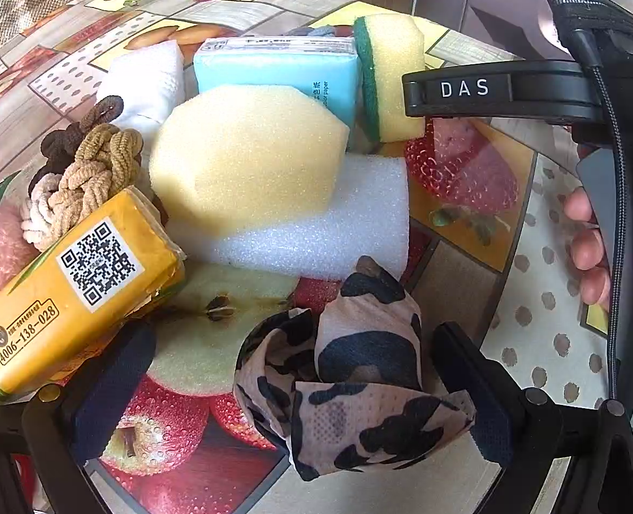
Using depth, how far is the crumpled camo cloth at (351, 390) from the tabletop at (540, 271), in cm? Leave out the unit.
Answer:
11.7
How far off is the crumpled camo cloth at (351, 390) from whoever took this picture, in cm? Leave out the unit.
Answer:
6.9
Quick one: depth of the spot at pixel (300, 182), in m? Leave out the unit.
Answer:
0.097
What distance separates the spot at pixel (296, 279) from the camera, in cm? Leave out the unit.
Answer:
12.7
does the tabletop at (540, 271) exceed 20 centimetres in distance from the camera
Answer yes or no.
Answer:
No.
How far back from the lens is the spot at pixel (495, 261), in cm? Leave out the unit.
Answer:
13.3
